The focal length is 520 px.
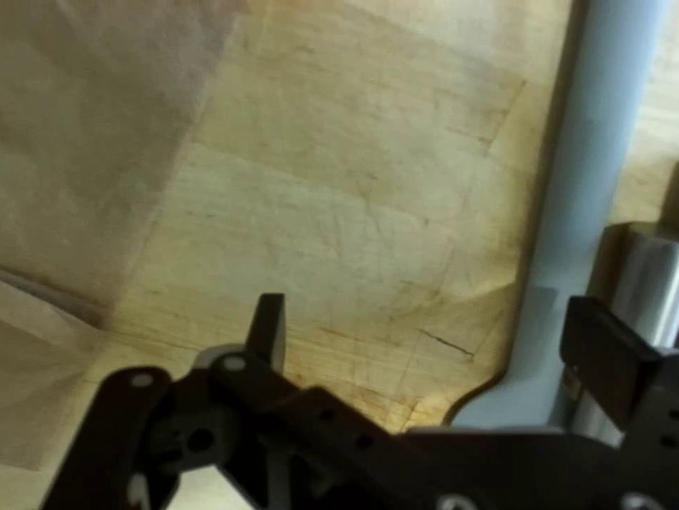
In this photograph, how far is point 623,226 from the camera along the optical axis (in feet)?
0.56

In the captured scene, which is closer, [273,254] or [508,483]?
[508,483]

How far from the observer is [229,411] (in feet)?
0.36

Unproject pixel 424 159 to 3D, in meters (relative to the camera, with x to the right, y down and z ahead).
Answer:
(0.025, -0.028, 0.151)

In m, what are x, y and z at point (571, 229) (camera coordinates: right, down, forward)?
(0.071, -0.008, 0.161)

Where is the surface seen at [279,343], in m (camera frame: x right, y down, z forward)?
(-0.016, 0.024, 0.142)

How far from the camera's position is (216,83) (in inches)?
5.28

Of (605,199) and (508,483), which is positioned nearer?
(508,483)

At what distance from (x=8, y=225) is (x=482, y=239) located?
0.14 metres

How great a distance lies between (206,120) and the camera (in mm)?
138

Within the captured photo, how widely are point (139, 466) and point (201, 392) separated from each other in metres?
0.03

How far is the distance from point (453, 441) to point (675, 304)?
10.7 centimetres

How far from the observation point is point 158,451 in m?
0.10

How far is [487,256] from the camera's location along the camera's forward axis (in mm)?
170

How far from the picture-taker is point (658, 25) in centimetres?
13.5

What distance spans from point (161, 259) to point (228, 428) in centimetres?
6.4

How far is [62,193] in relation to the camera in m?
0.14

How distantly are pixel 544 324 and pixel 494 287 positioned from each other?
2.2cm

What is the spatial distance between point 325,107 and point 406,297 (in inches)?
2.71

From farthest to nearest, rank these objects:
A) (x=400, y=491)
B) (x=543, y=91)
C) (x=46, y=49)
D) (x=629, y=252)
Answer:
(x=629, y=252) > (x=543, y=91) > (x=46, y=49) > (x=400, y=491)

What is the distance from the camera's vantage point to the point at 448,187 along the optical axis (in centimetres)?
15.7

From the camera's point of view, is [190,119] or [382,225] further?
[382,225]

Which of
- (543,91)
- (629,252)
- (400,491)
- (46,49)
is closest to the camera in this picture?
(400,491)
